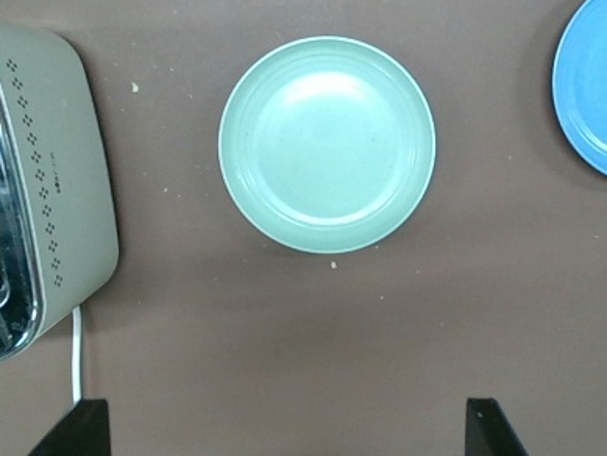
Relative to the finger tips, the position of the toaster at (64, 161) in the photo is higher.
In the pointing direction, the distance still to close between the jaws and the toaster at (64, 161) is 13 inches.
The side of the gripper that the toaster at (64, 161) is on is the left.
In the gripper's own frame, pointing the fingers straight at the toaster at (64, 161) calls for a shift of 8 inches to the left and 2 inches up.
